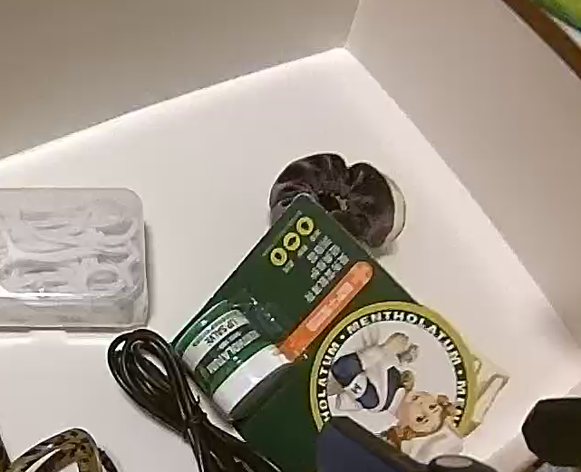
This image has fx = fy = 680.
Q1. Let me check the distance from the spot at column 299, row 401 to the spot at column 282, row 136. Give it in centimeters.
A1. approximately 15.4 cm

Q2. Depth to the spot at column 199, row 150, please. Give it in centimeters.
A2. approximately 33.9 cm

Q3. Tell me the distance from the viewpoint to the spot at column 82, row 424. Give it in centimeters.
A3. approximately 25.2 cm

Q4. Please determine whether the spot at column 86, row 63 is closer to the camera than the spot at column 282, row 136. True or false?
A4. true

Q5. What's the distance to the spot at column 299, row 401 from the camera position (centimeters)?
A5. approximately 25.7 cm

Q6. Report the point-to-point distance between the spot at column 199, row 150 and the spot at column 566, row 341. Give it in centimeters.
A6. approximately 21.5 cm

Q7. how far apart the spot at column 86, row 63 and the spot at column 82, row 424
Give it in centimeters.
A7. approximately 16.2 cm

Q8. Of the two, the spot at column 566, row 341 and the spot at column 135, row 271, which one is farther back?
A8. the spot at column 566, row 341

